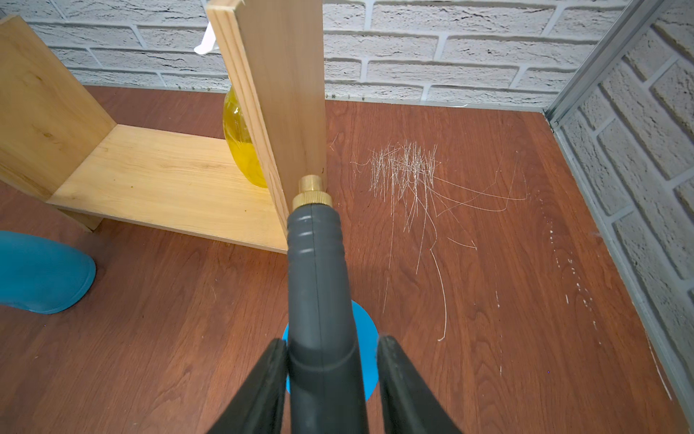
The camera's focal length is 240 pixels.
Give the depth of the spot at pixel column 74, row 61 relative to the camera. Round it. 59 centimetres.
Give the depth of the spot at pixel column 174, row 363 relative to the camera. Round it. 30 centimetres.
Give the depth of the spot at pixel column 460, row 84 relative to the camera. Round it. 52 centimetres.
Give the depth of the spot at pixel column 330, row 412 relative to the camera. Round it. 7 centimetres.
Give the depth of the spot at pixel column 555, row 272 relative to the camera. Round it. 35 centimetres.
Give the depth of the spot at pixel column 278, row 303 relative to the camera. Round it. 33 centimetres.
